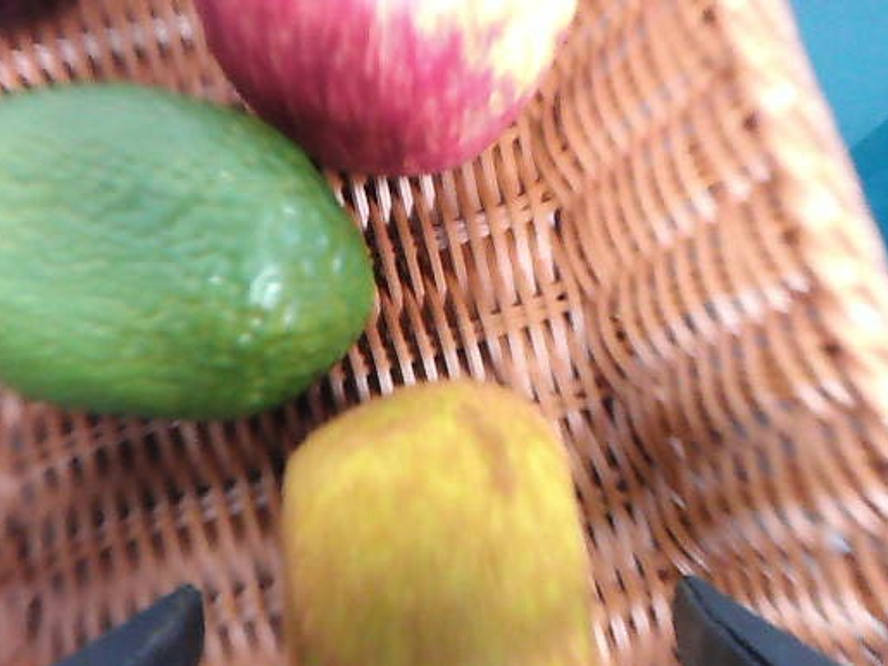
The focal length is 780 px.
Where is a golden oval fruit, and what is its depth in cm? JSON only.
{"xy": [438, 596], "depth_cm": 12.2}
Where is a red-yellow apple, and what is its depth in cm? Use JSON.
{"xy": [380, 71], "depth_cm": 12.8}
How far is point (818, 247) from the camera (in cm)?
13.1
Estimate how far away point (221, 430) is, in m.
0.170
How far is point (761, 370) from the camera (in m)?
0.143
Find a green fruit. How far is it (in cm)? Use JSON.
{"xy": [128, 251], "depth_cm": 12.2}
